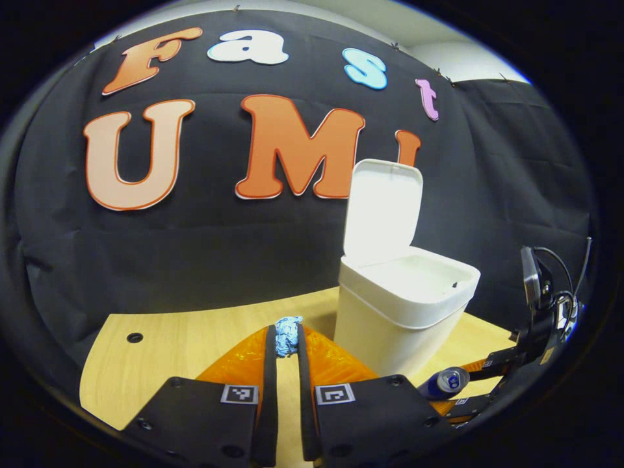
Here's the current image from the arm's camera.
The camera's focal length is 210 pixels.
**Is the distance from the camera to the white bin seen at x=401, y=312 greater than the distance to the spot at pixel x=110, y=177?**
No.

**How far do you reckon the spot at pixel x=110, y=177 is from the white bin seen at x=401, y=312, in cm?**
About 66.3 centimetres.

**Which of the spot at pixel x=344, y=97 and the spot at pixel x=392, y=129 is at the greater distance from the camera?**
The spot at pixel x=392, y=129.

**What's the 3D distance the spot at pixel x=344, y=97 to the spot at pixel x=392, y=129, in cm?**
About 22.2 centimetres.

